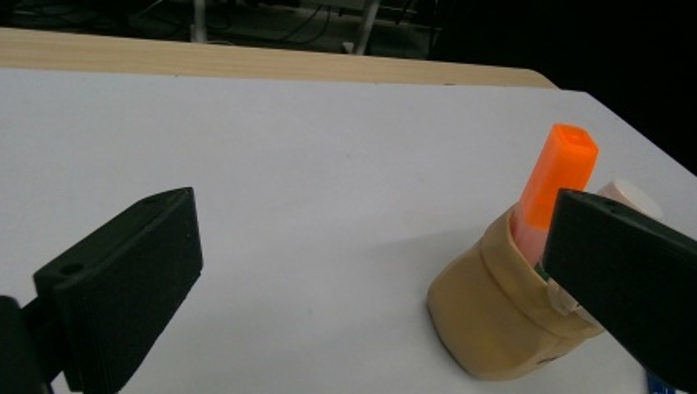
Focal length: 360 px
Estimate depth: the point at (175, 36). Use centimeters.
about 150.1 cm
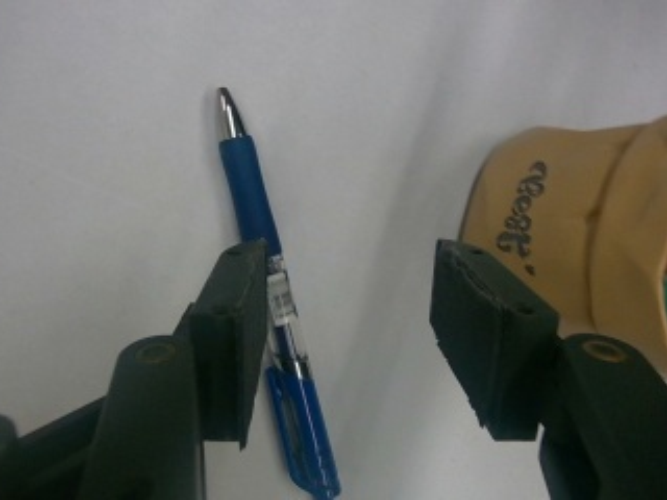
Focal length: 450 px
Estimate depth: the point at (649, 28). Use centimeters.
about 22.7 cm
